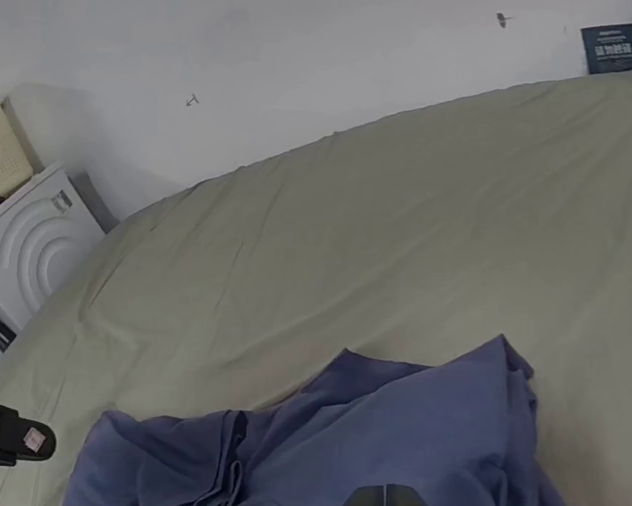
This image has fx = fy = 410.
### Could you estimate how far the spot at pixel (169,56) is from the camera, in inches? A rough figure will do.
Maybe 48 inches.

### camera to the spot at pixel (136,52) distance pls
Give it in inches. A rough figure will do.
That's 49 inches.

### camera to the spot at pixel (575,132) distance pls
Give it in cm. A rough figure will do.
Depth: 56 centimeters.

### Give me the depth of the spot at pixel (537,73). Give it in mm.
Looks like 988 millimeters.

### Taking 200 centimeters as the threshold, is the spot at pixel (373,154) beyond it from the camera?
nope

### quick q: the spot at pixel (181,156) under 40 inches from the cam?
nope

